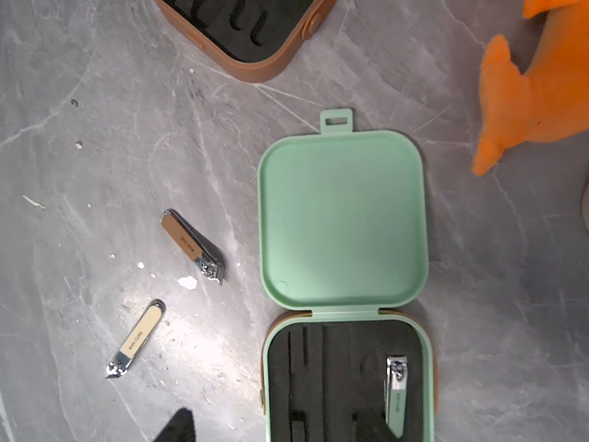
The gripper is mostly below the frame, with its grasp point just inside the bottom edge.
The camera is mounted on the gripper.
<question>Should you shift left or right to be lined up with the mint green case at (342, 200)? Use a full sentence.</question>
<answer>The side of the gripper that the mint green case at (342, 200) is on is the right.</answer>
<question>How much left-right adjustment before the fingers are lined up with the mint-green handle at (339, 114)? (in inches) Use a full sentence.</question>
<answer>The lateral shift required before the jaws line up with the mint-green handle at (339, 114) is 2.0 in right.</answer>
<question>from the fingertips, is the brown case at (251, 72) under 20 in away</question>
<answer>yep</answer>
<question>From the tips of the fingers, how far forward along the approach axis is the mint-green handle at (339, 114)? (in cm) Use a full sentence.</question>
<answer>For the fingertips to be even with the mint-green handle at (339, 114), the arm must advance 15.4 cm.</answer>
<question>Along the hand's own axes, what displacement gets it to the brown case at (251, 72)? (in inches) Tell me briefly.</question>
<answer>Shift 0.3 in left, 4.1 in up and 6.1 in forward.</answer>
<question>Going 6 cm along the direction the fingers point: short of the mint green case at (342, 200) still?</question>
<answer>yep</answer>
